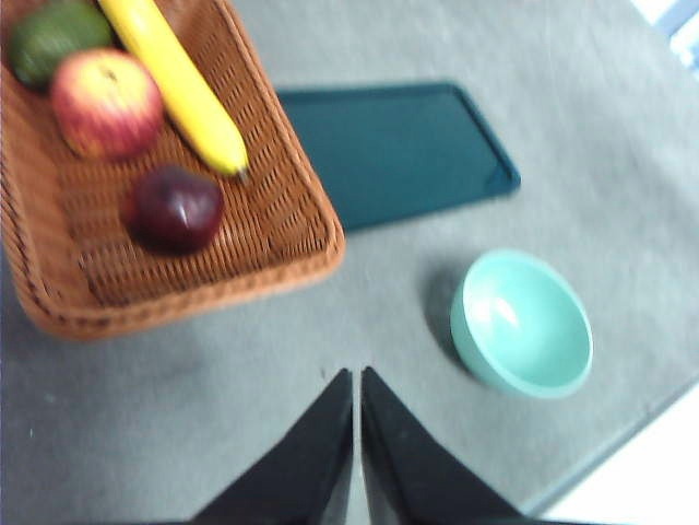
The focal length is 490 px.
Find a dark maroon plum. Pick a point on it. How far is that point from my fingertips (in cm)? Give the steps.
Where the fingertips would meet: at (361, 382), depth ≈ 12.3 cm
Dark maroon plum: at (174, 207), depth ≈ 30.7 cm
Forward = object depth − fingertip depth = 30.7 − 12.3 = 18.4 cm
Right of the fingertips ≈ -11.4 cm
Down from the fingertips ≈ -6.4 cm
Distance = √(forward² + right² + down²) = √(18.4² + (-11.4)² + (-6.4)²) = 22.6 cm
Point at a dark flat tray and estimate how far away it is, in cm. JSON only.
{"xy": [394, 149], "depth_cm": 50.2}
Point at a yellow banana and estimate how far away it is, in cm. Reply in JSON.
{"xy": [174, 83], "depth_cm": 37.5}
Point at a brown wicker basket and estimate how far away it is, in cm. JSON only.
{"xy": [218, 272], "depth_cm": 36.5}
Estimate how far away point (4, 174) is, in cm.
28.5
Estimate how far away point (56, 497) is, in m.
0.274
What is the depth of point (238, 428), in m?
0.327
